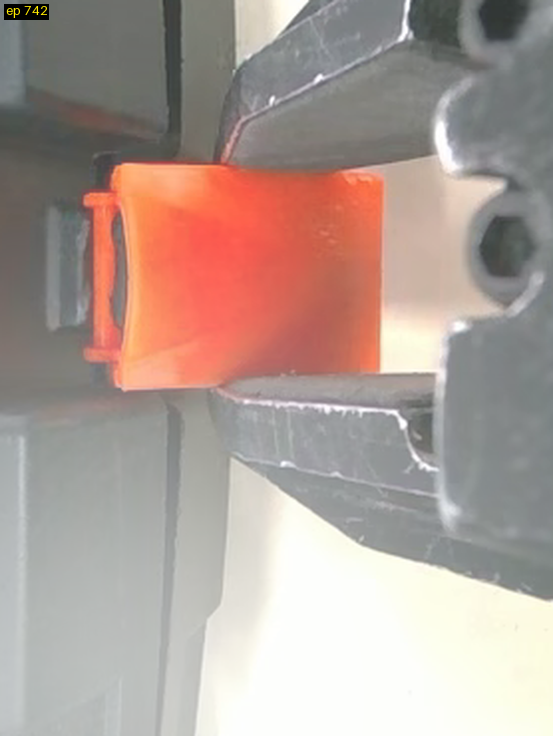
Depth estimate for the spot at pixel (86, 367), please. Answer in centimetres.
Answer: 9.9
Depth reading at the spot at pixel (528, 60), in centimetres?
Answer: 5.1
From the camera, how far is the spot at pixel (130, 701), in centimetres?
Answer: 10.4
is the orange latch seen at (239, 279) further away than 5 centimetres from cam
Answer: yes
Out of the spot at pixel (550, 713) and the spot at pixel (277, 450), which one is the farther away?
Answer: spot at pixel (550, 713)
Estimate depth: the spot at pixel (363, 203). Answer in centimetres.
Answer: 10.5
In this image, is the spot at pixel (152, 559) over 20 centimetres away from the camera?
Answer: no
